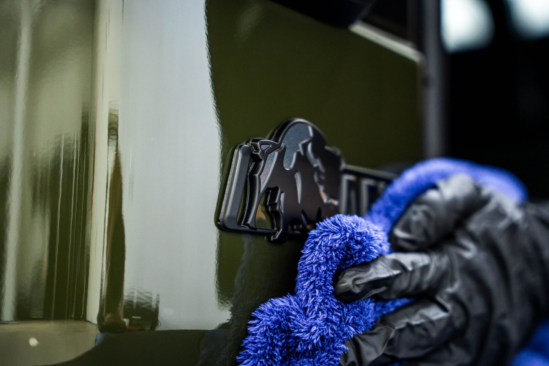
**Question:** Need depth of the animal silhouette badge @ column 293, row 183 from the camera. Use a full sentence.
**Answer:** The distance between the lens and the animal silhouette badge @ column 293, row 183 is 272 mm.

